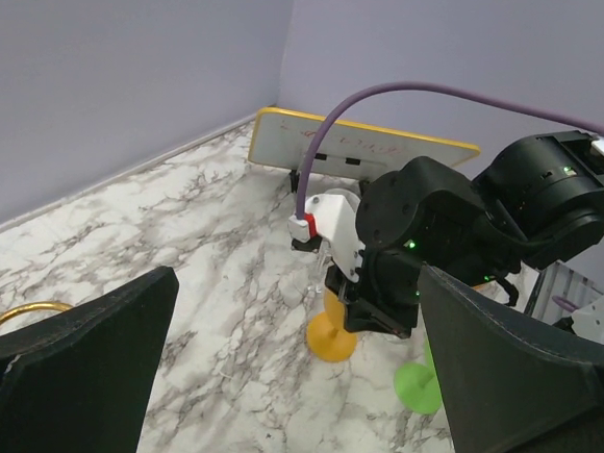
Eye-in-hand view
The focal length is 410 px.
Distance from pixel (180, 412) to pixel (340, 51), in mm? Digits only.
763
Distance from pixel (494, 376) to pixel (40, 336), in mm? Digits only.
97
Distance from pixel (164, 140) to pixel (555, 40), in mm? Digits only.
723
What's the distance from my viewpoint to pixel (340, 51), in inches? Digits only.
35.1
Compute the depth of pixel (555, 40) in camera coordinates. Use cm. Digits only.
64.6
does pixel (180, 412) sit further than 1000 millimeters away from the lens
no
